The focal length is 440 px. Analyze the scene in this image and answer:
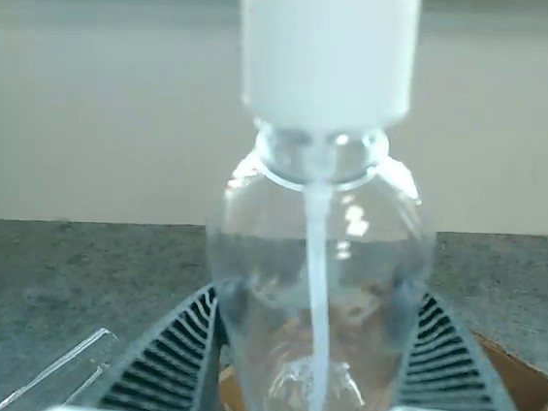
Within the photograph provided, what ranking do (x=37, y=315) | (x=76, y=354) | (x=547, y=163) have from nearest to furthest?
1. (x=76, y=354)
2. (x=37, y=315)
3. (x=547, y=163)

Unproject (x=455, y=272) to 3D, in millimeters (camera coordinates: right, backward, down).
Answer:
(173, -412, 64)

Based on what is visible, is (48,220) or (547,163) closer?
(547,163)

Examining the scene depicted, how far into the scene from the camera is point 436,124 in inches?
16.18

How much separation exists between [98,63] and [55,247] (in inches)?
7.50

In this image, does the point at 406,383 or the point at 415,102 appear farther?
the point at 415,102

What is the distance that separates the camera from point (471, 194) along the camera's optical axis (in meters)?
0.45

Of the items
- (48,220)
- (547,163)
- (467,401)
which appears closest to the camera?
(467,401)

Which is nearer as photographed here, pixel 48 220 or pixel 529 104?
pixel 529 104

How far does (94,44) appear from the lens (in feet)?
1.31

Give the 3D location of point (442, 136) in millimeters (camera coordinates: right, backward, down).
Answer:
(163, -417, -67)

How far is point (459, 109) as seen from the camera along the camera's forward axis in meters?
0.40

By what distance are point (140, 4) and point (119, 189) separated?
19.0 cm

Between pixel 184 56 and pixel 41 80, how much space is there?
0.14 m

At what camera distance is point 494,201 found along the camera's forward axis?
448 millimetres

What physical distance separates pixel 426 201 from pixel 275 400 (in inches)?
14.93

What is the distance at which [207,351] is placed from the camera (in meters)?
0.10

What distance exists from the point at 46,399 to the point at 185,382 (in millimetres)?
278

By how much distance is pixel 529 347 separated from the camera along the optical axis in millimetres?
334

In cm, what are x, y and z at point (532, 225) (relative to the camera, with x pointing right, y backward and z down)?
(27.8, -46.0, 2.1)

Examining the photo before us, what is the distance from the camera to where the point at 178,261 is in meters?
0.43

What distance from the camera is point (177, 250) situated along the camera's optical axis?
44.9 cm

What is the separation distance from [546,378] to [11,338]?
1.268 ft
